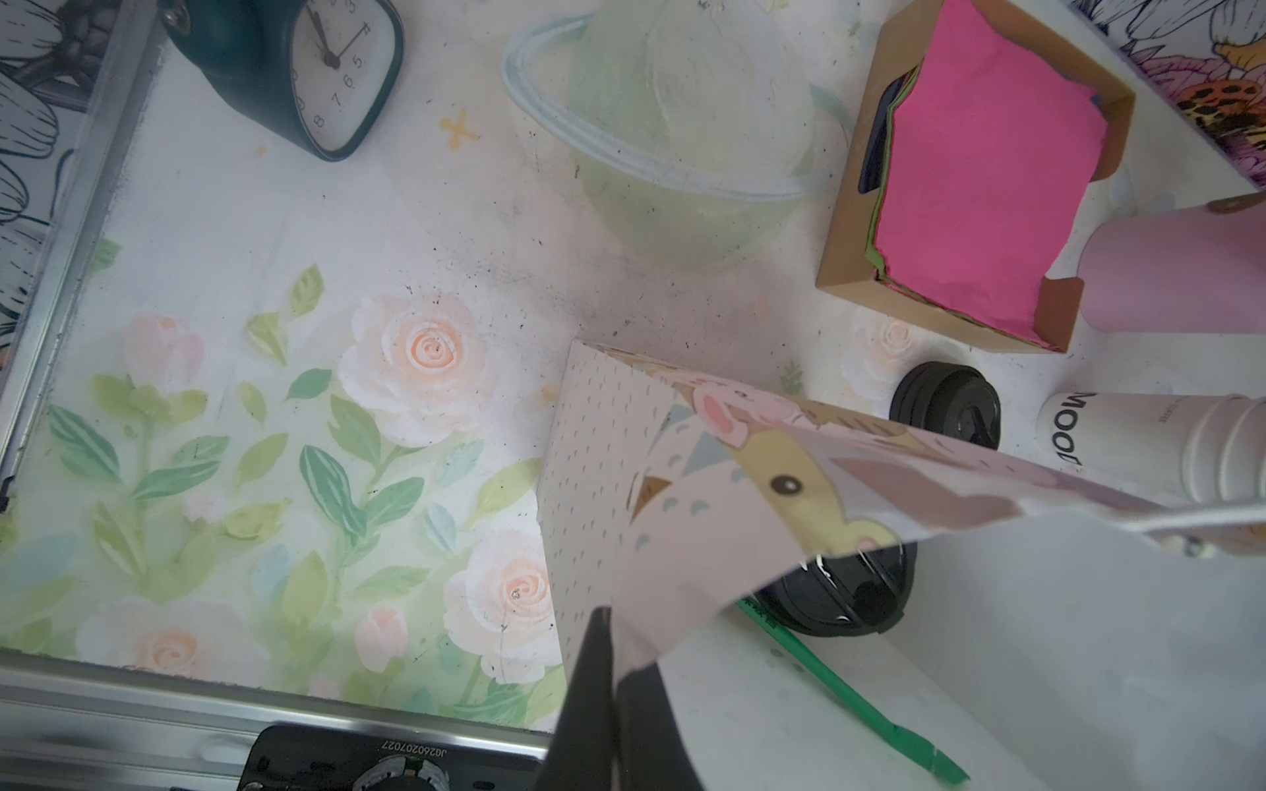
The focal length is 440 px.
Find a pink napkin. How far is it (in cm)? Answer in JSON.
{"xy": [999, 130], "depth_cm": 34.1}
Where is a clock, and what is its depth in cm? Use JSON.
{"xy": [301, 61], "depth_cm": 20.5}
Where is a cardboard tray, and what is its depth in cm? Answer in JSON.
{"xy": [846, 275], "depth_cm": 33.1}
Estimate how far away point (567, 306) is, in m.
0.312
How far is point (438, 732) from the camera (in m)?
0.326
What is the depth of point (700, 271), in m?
0.335
